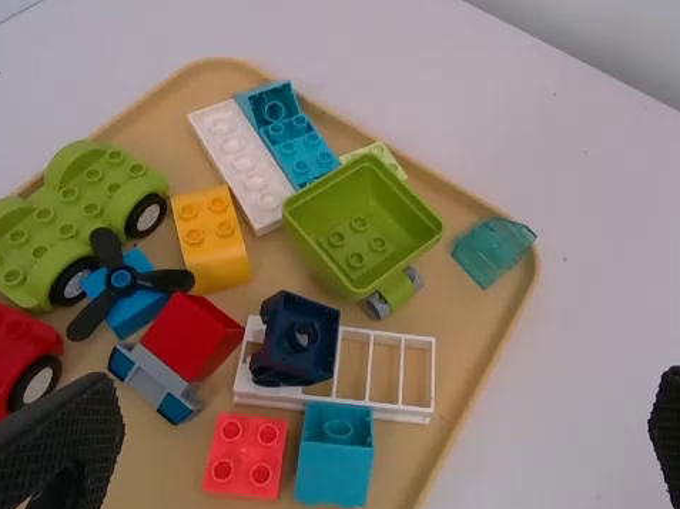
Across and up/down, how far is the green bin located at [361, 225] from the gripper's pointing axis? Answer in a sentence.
The sideways and vertical offset from the gripper's axis to the green bin located at [361, 225] is 0.01 m to the left and 0.08 m down.

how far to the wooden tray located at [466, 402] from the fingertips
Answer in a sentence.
The straight-line distance between the gripper tips and the wooden tray is 0.21 m.

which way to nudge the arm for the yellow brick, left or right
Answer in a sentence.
The lateral correction needed for the yellow brick is to the left.

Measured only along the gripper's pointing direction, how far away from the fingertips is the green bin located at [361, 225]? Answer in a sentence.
Only counting the approach direction, the green bin is forward of the fingertip plane by 0.20 m.

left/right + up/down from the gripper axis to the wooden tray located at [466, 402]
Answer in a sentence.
The in-plane displacement from the gripper axis to the wooden tray located at [466, 402] amounts to 0.04 m to the right and 0.15 m down.

